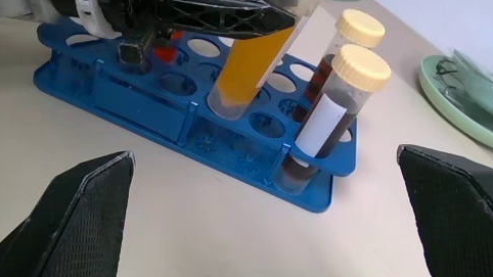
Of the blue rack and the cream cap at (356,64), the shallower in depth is the cream cap.
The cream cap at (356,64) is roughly 3.1 cm across.
